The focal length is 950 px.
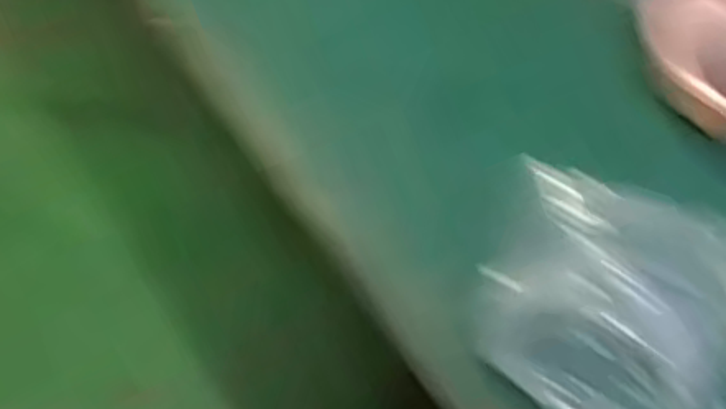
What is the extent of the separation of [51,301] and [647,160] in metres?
0.998

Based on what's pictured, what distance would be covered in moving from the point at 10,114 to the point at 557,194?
1028 millimetres

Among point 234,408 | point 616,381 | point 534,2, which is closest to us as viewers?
point 616,381

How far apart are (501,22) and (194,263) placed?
2.479 feet

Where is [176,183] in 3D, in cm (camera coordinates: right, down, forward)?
(-28.4, -3.2, 148.8)

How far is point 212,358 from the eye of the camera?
1472mm

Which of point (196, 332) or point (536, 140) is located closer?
point (536, 140)

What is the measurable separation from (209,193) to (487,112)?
657 millimetres

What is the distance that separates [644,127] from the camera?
0.856 m

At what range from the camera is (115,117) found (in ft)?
4.894

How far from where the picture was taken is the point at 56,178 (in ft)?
4.959

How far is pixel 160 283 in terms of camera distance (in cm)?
150.1

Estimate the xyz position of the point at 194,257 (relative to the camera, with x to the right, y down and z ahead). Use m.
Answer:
(-0.257, 0.081, 1.484)

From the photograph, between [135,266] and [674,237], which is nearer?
[674,237]

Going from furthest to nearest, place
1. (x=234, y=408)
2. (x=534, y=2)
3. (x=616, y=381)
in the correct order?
(x=234, y=408) > (x=534, y=2) > (x=616, y=381)

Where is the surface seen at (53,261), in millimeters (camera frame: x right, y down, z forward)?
(-476, 89, 1508)

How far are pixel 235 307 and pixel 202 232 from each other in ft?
0.414

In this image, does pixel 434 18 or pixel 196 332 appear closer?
pixel 434 18

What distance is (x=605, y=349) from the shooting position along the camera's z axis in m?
0.717

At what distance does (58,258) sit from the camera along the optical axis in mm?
1511

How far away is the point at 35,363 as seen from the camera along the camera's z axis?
1487 mm

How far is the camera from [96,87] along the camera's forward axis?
58.57 inches

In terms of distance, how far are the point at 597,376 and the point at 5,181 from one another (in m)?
1.087
